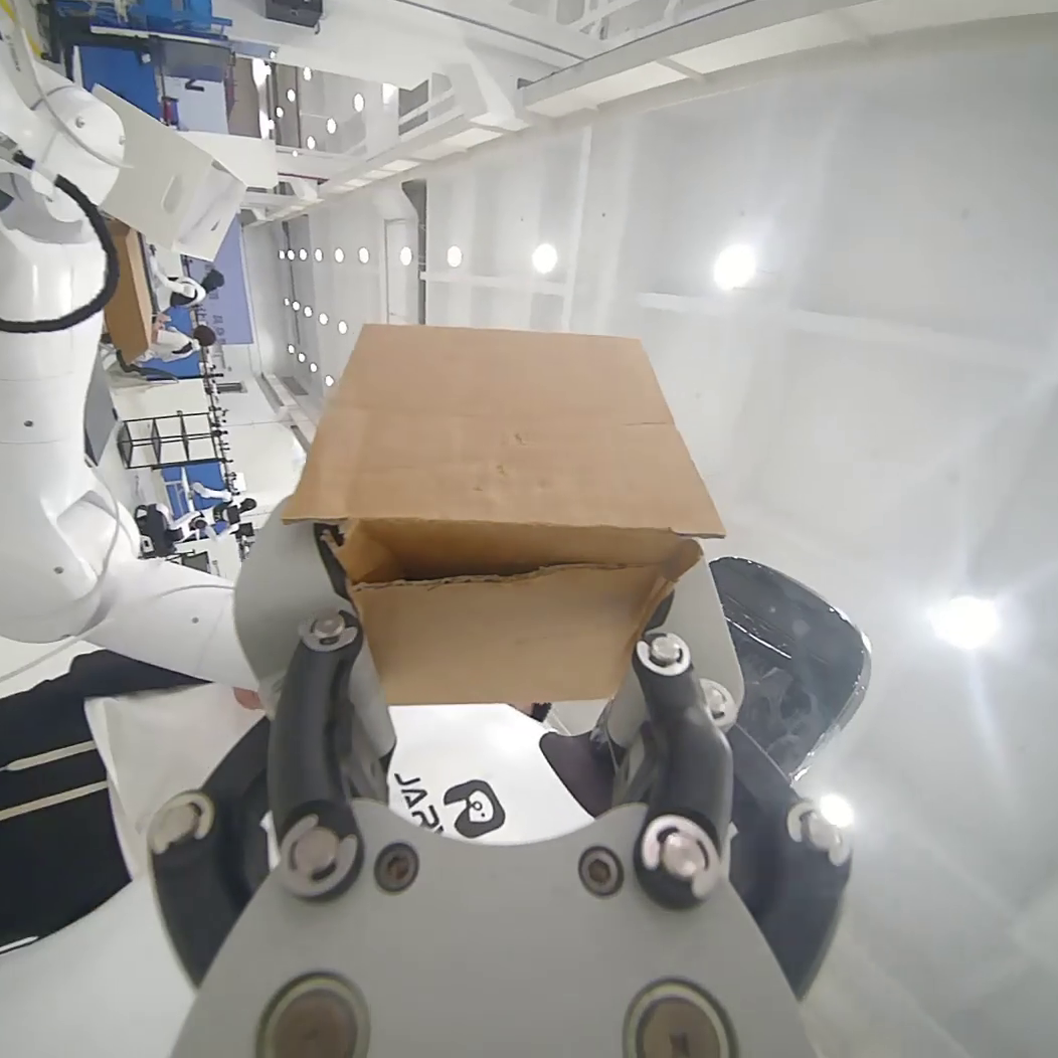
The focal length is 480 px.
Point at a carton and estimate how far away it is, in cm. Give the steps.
Pixel: (494, 470)
Endpoints: (282, 515), (718, 515)
Size in the image = 718 - 282 = 436 px
Physical size ≈ 8.7 cm
Depth = focal length * physical size / size in the image = 480 * 8.7 / 436 = 9.6 cm
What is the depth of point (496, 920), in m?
0.054
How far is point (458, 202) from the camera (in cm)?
640.4
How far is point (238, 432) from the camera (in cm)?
713.5
